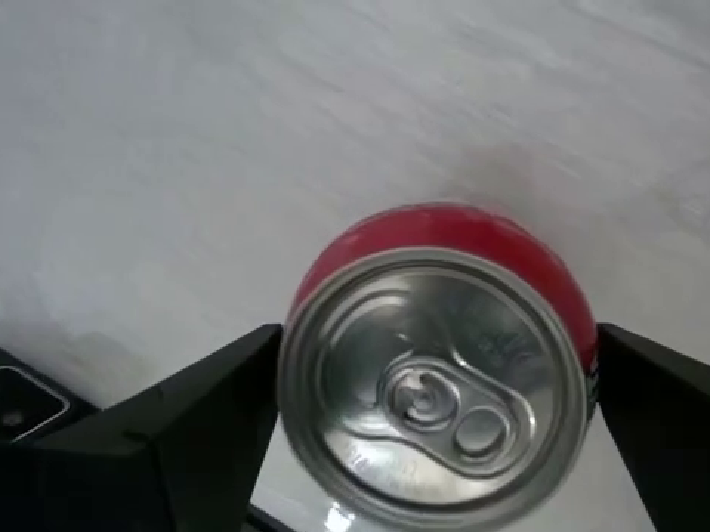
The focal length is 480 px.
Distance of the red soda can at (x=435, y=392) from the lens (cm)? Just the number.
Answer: 8.8
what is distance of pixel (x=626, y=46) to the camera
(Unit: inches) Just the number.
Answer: 6.7
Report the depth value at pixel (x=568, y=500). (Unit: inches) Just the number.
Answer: 8.2
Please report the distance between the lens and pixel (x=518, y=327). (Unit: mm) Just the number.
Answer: 83
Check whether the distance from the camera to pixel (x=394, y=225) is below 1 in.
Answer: Nope
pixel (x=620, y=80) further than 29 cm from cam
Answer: Nope
